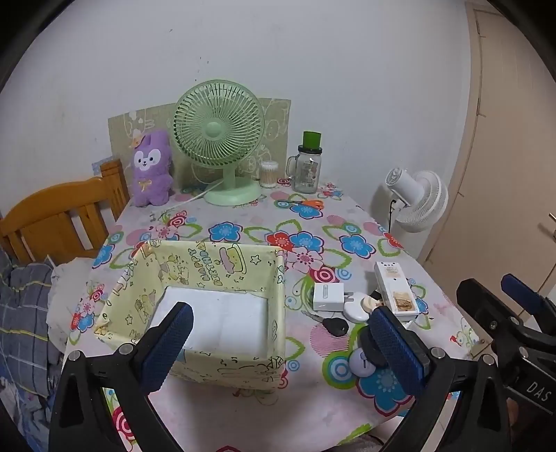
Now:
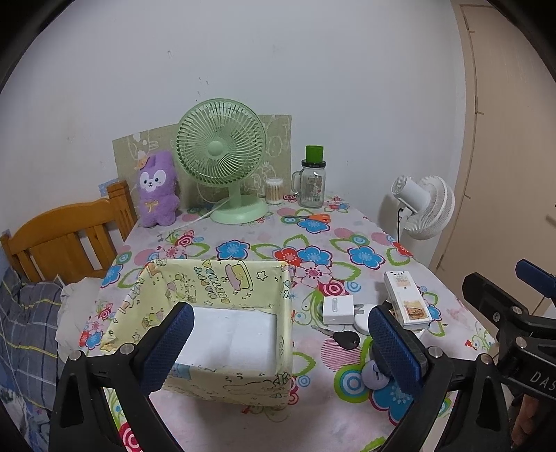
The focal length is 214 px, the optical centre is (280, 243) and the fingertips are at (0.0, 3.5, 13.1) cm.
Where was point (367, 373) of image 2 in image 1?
[355, 360]
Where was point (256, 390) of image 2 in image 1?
[249, 373]
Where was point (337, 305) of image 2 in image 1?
[327, 292]
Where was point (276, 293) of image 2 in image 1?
[269, 278]
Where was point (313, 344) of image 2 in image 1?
[302, 329]
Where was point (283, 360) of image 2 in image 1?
[277, 345]
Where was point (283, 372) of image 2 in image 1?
[276, 357]
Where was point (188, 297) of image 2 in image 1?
[181, 278]
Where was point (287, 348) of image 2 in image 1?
[281, 333]
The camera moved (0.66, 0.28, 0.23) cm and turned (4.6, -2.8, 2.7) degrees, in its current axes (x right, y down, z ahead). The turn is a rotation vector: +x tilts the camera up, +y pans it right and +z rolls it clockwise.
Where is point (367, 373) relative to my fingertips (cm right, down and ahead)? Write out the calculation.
In image 1: (355, 360)
Lens distortion: too large to triangulate
Estimated depth ≈ 21.6 cm
Right of the camera ≈ 11.0 cm
Down from the camera ≈ 16.3 cm
From the fingertips = (right, down, depth) − fingertips = (11.0, 16.3, 21.6) − (0.0, 3.5, 13.1) = (11.0, 12.8, 8.5) cm
Between the fingers? no
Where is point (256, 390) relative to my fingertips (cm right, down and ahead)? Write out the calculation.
In image 1: (249, 373)
Lens distortion: too large to triangulate
Estimated depth ≈ 15.0 cm
Right of the camera ≈ -2.0 cm
Down from the camera ≈ 12.5 cm
From the fingertips = (right, down, depth) − fingertips = (-2.0, 12.5, 15.0) − (0.0, 3.5, 13.1) = (-2.0, 9.0, 1.9) cm
Between the fingers? no
